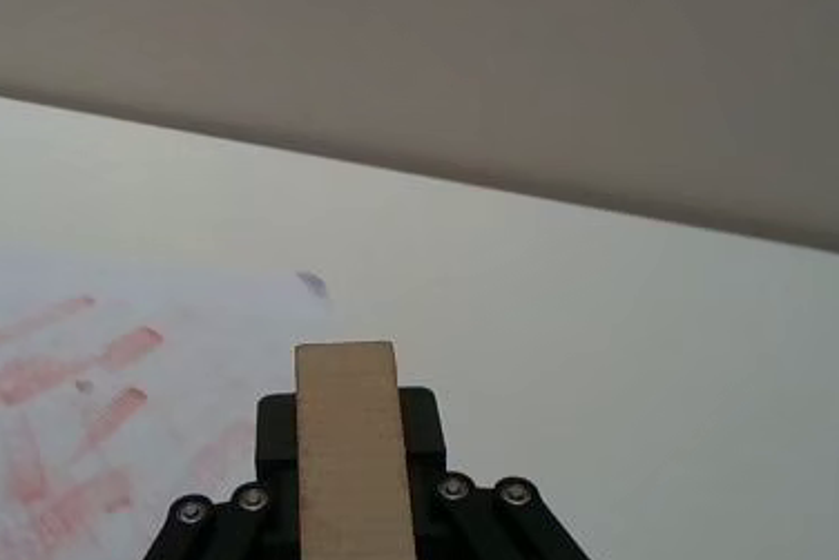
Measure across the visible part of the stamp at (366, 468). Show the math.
True size ≈ 1.8 cm
Edges: (300, 470), (407, 467)
Size in the image = √((407 − 300)² + (470 − 467)²) = 107 px
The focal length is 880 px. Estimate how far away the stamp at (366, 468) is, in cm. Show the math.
Distance = focal length × true size ÷ size in the image = 880 × 1.8 ÷ 107 = 14.8 cm
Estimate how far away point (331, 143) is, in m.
0.397
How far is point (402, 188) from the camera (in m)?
0.368
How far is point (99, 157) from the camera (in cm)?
39.3
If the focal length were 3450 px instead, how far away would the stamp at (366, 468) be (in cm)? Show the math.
Distance = focal length × true size ÷ size in the image = 3450 × 1.8 ÷ 107 = 58.0 cm
